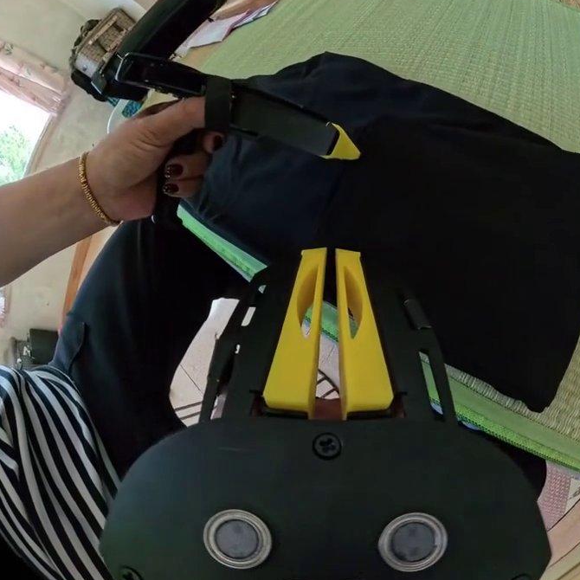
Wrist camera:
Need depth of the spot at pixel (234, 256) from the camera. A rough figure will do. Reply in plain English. The spot at pixel (234, 256) sits about 236 mm away.
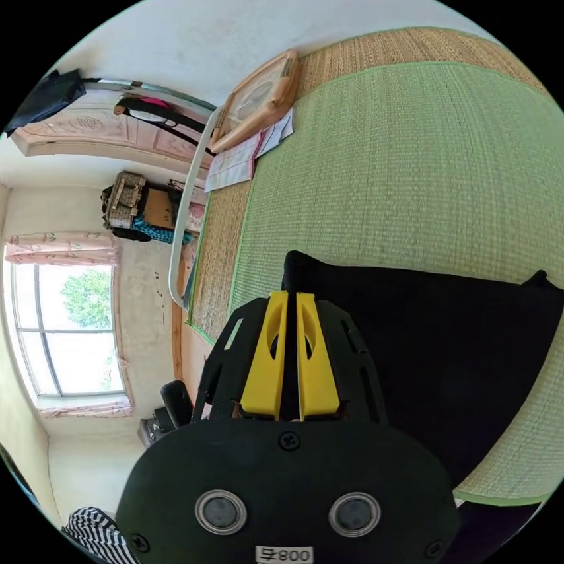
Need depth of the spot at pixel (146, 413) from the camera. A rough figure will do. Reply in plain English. The spot at pixel (146, 413) sits about 2093 mm away.
